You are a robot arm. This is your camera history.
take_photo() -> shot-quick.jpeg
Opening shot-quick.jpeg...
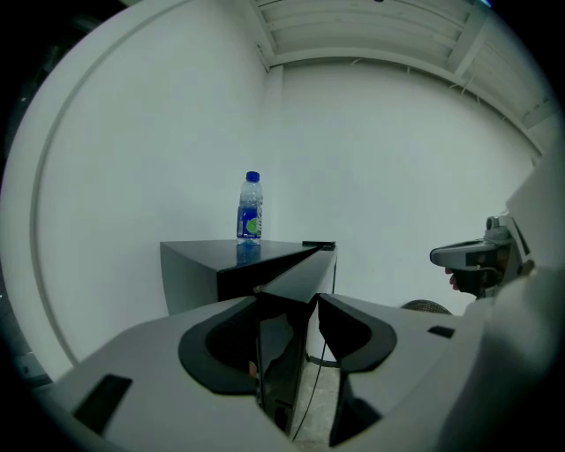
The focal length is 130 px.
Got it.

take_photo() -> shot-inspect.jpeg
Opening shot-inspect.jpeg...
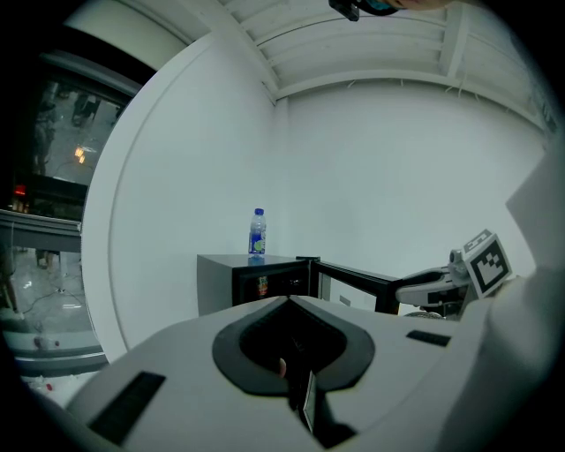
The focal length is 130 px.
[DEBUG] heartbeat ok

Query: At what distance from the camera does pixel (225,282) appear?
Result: ~31.2 cm.
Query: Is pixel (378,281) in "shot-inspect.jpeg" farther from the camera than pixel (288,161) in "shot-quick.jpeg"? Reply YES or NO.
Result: NO.
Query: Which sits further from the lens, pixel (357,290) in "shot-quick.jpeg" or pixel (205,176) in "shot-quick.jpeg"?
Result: Pixel (357,290) in "shot-quick.jpeg".
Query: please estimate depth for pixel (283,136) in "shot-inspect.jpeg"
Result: ~110.1 cm.
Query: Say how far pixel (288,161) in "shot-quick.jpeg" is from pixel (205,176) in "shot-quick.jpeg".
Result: ~55.4 cm.
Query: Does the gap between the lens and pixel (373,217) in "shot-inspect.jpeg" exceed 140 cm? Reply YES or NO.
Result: NO.
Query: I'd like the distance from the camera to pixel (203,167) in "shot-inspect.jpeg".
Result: ~56.3 cm.
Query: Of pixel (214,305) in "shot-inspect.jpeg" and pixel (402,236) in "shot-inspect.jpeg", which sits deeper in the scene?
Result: Pixel (402,236) in "shot-inspect.jpeg".
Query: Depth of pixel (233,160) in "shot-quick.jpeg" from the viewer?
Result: ~61.9 cm.
